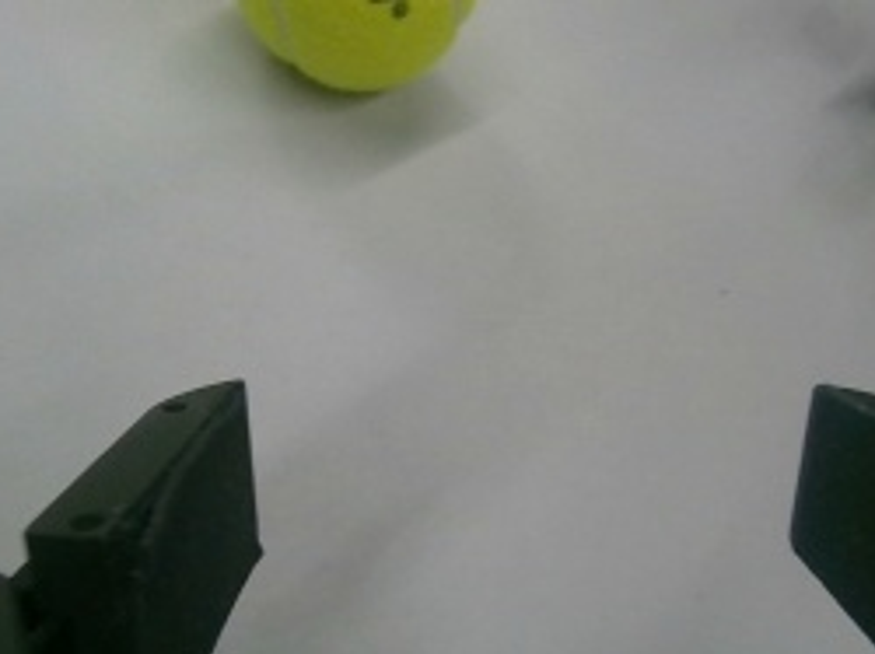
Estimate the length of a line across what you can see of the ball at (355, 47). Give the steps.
Real size ≈ 4.8 cm
Edge pixels: (264, 47), (449, 47)
Size in the image = 449 - 264 = 185 px
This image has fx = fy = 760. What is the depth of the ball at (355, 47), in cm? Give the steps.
Depth = focal length * real size / size in the image = 760 * 4.8 / 185 = 19.7 cm
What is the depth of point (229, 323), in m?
0.174
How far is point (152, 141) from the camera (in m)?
0.190
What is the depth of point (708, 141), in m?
0.263
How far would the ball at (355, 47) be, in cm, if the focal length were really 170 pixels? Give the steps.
Depth = focal length * real size / size in the image = 170 * 4.8 / 185 = 4.4 cm
